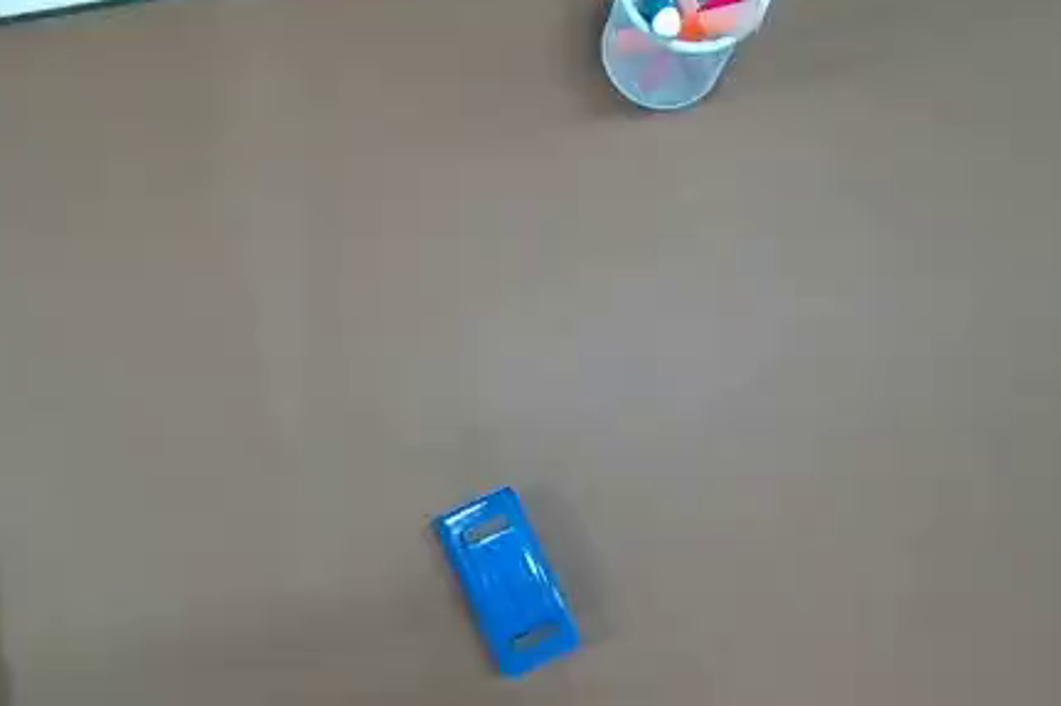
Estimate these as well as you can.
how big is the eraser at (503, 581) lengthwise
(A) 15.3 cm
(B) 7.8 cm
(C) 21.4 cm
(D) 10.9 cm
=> D
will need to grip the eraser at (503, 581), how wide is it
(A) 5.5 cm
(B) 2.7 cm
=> A
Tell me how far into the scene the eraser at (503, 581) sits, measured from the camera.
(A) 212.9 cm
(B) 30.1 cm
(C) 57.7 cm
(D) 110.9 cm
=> C
